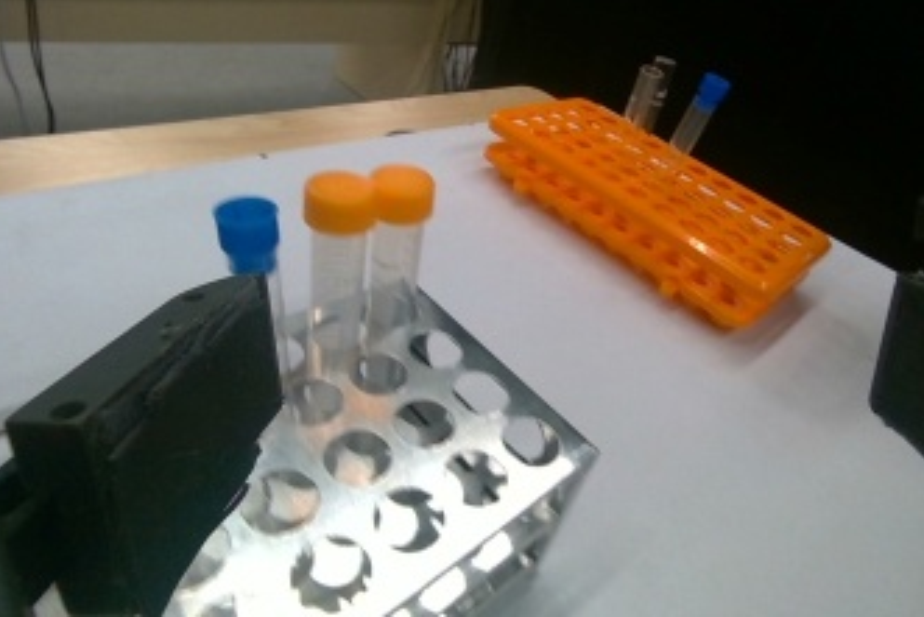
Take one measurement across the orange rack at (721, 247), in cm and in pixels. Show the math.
True size ≈ 23.8 cm
Edges: (493, 120), (788, 289)
Apparent size = √((788 - 493)² + (289 - 120)²) = 340 px
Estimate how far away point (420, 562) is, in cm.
15.0
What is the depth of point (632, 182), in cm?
42.0
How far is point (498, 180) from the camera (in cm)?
48.1
